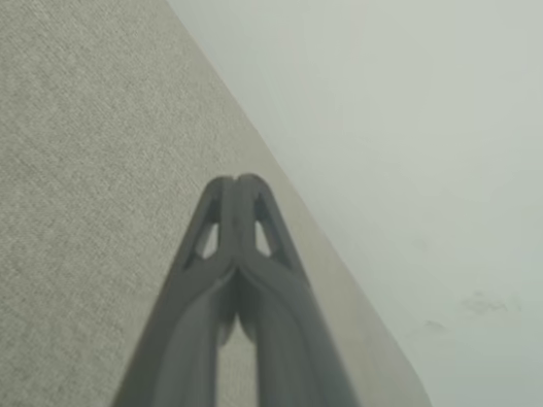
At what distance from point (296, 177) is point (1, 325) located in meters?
0.598

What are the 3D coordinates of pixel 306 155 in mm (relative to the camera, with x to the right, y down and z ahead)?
(50, -72, 728)

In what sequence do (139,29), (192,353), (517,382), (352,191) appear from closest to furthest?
1. (192,353)
2. (139,29)
3. (352,191)
4. (517,382)

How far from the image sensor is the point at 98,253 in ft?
0.740

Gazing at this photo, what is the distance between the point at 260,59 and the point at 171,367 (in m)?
0.606

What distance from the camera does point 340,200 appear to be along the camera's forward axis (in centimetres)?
77.9

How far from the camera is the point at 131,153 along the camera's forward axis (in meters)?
0.270

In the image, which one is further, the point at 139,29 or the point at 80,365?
the point at 139,29

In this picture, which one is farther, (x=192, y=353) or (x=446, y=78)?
(x=446, y=78)

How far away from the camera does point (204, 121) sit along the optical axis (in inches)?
14.49

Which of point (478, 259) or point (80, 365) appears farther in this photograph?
point (478, 259)

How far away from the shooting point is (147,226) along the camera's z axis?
263 mm

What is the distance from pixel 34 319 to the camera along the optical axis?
0.188 meters

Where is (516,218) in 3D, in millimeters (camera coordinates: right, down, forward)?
(374, 22, 789)

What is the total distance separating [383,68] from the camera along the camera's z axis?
2.087 ft

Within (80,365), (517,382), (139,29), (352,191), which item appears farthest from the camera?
(517,382)

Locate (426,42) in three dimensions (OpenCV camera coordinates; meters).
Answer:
(0.189, -0.198, 0.611)

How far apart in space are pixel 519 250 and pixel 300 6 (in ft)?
1.757

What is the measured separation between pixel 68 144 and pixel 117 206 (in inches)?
1.49

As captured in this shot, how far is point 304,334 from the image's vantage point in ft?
0.230

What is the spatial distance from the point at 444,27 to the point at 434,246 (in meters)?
0.370

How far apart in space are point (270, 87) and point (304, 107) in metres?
0.055

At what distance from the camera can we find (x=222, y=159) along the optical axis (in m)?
0.367
